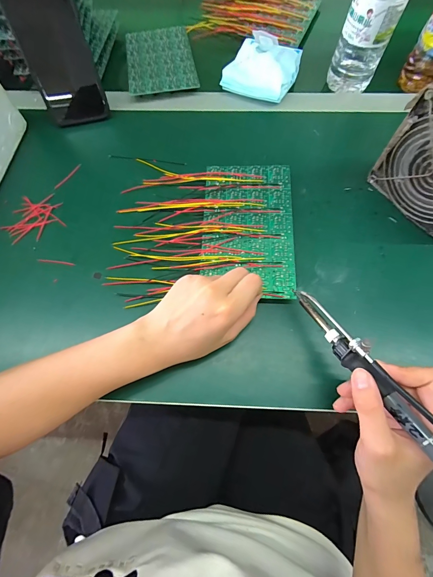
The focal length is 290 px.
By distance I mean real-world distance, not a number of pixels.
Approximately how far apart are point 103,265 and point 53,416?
16.2cm

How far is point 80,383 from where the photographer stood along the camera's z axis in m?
0.240

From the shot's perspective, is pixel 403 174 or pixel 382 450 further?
pixel 403 174

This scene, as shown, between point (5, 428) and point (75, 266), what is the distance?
17.1 cm

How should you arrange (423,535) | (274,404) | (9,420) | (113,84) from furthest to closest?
(423,535)
(113,84)
(274,404)
(9,420)

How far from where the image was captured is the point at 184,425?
0.356 meters

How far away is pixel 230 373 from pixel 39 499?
104.0cm

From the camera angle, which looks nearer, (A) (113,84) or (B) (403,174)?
(B) (403,174)

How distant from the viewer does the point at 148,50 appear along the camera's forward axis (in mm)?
461

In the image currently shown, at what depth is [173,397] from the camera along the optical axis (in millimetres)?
275

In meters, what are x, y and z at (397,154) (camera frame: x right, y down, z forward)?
(0.198, -0.146, 0.313)

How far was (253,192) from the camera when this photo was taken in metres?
0.345

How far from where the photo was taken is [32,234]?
0.348 metres

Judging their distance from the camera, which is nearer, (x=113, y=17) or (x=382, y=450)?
(x=382, y=450)

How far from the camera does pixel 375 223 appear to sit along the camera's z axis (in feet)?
1.116

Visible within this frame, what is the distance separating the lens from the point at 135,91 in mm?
415

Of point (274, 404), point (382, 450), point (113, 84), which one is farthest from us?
point (113, 84)

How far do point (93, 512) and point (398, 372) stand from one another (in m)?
0.368

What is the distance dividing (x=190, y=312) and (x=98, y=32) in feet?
1.673

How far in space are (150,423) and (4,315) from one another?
211 mm

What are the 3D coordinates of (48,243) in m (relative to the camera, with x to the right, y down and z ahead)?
(-0.202, -0.054, 0.343)

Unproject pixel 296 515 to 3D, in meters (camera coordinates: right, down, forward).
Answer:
(0.108, 0.306, 0.386)

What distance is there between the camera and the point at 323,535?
0.364 metres
